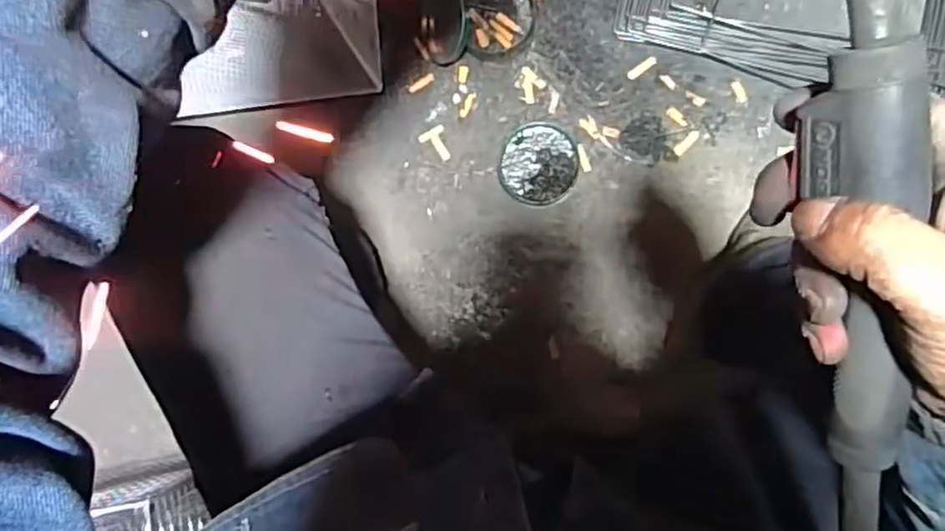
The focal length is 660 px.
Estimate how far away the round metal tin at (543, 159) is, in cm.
81.2
